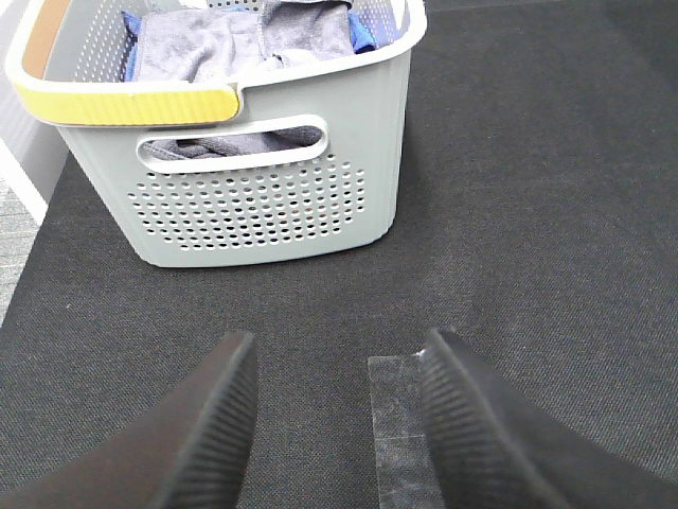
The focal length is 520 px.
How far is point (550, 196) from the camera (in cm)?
48.7
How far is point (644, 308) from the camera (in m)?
0.406
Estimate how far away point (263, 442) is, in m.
0.354
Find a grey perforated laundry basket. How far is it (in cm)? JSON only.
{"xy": [319, 198], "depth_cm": 39.0}
